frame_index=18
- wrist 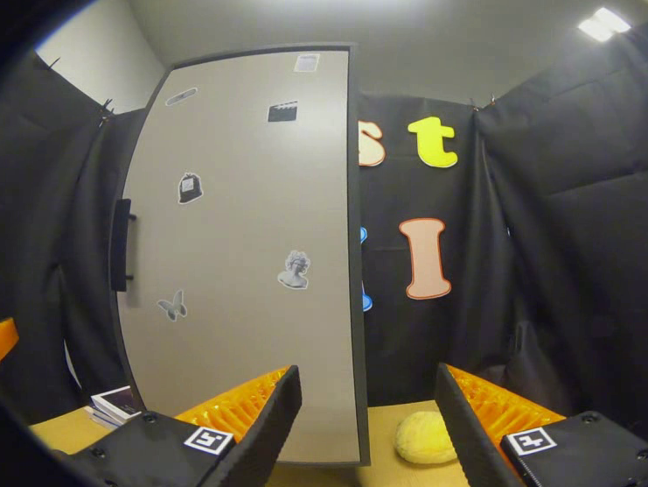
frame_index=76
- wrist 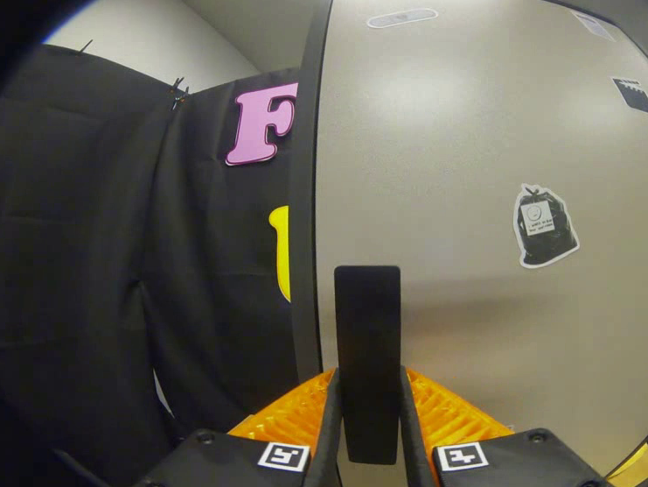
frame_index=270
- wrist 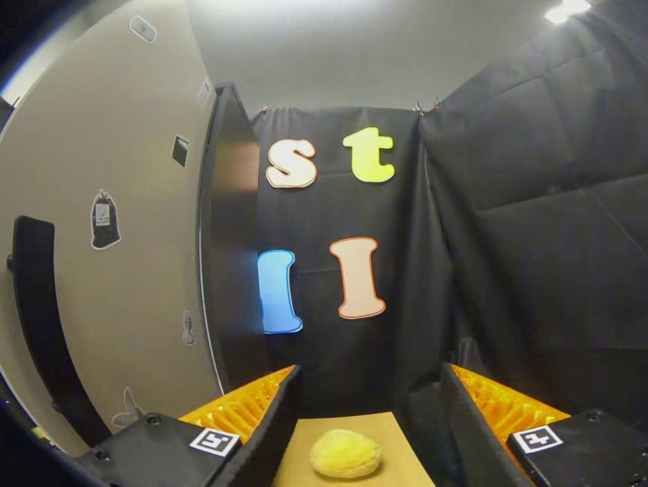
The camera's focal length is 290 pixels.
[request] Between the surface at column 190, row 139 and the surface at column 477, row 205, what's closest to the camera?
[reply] surface at column 190, row 139
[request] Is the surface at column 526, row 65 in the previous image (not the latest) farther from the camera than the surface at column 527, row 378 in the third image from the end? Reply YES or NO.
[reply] NO
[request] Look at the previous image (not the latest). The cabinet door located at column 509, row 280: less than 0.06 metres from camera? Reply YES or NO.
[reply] NO
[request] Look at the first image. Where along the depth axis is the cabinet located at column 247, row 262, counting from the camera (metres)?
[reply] 0.346
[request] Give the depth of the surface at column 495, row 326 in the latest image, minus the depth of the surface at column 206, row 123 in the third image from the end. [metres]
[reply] 0.221
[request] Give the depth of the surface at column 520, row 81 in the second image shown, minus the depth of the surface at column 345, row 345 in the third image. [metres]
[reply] -0.724
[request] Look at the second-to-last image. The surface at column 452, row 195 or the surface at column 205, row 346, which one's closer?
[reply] surface at column 452, row 195
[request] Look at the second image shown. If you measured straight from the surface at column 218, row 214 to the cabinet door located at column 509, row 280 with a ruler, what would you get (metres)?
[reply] 0.867
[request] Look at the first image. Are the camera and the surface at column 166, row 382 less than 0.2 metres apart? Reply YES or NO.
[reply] NO
